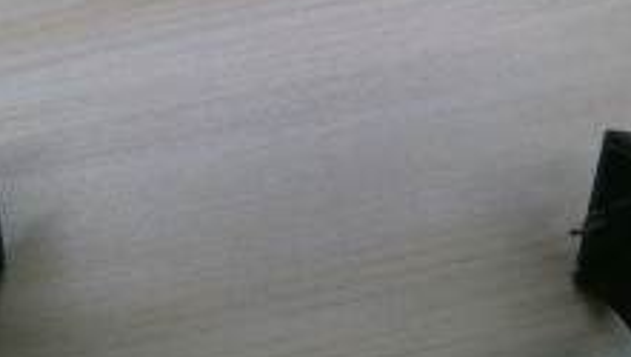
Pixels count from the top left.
The camera depth at the surface at column 309, row 72 is 119mm.
The surface at column 546, row 141 has a depth from the camera of 119mm.
As the crow flies, the surface at column 546, row 141 to the surface at column 503, row 309 is 33mm.
Measured in 3D, the distance from the surface at column 101, row 335 to the surface at column 578, row 101 is 96mm.
The distance of the surface at column 312, row 132 from the surface at column 309, row 72 is about 13mm.
The camera is separated from the surface at column 503, row 309 by 107mm.
As far as I can tell, the surface at column 101, row 335 is 98mm from the camera.
